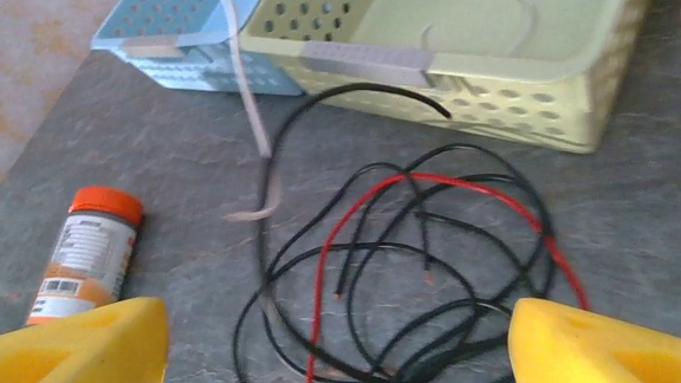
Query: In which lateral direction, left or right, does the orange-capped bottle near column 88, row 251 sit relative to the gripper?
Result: Left.
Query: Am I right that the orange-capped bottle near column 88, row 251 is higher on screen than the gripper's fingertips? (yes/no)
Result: Yes.
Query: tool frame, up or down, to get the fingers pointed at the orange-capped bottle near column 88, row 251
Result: Down.
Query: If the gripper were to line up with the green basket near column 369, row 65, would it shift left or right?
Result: Right.
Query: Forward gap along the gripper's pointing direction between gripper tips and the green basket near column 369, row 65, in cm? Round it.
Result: 15 centimetres.
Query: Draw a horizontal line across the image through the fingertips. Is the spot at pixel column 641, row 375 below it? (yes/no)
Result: Yes.
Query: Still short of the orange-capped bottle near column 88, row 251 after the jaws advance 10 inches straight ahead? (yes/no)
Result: No.
